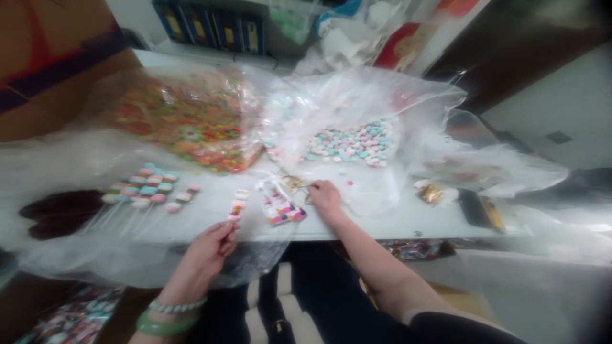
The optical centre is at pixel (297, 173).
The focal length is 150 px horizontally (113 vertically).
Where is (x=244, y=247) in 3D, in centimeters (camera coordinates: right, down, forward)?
(-11.8, 22.0, 34.2)

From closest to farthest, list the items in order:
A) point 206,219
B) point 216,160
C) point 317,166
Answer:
point 206,219
point 216,160
point 317,166

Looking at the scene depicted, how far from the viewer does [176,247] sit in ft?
0.95

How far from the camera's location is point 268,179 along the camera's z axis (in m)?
0.45

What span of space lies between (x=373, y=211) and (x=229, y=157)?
0.47 m

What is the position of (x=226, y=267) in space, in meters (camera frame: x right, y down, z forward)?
(-0.151, 0.266, 0.324)

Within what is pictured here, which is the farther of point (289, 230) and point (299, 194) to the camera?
point (299, 194)

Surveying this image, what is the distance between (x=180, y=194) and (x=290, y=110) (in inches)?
17.69

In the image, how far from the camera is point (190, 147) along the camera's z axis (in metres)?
0.46

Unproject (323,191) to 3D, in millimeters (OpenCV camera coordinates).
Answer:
(66, 58, 381)

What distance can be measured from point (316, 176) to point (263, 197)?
0.611 ft

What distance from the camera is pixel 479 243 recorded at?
713 mm

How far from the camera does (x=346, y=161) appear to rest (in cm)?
54.2

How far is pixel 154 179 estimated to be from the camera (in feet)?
1.24

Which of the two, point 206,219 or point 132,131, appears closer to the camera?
point 206,219

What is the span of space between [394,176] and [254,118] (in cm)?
54.6

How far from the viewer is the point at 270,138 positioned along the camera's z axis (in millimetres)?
480

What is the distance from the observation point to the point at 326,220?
370 mm

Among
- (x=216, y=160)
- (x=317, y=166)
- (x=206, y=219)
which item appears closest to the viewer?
(x=206, y=219)

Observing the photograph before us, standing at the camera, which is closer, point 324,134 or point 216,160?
point 216,160

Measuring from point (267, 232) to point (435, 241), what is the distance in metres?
0.80

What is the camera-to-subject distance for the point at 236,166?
1.460 feet

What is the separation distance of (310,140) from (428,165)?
16.61 inches
